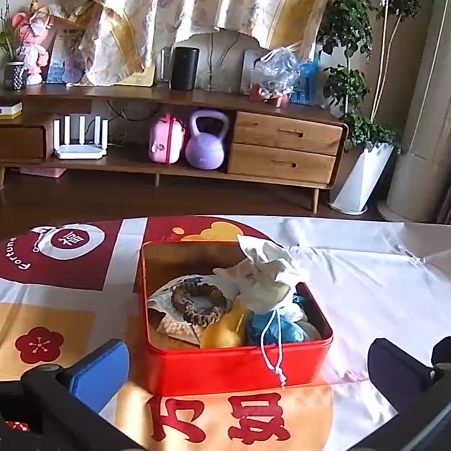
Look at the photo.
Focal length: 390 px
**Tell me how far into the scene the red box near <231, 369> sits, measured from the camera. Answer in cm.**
34.8 centimetres.

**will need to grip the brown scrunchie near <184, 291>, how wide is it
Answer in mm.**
58 millimetres.

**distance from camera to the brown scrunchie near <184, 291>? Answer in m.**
0.421 metres.

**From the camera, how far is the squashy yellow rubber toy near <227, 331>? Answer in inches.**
14.9 inches.

